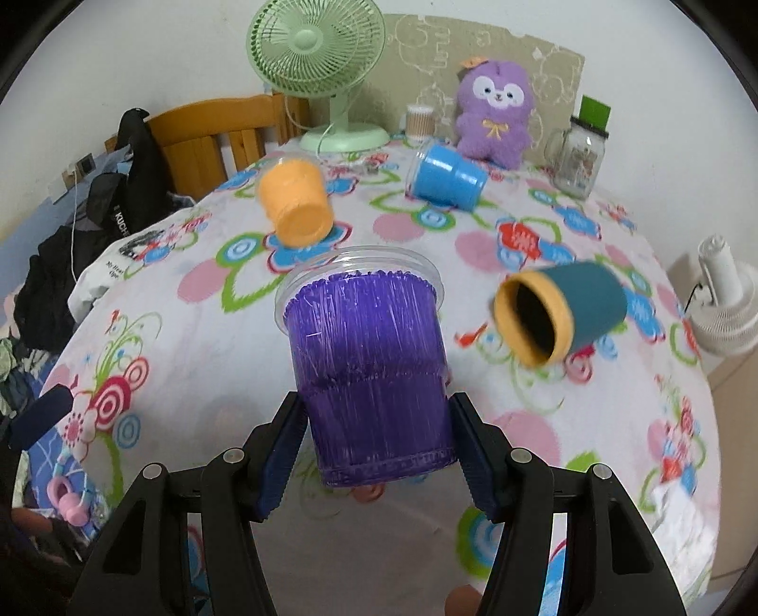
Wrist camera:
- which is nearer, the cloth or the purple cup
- The purple cup is in front.
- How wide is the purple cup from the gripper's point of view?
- About 5.6 centimeters.
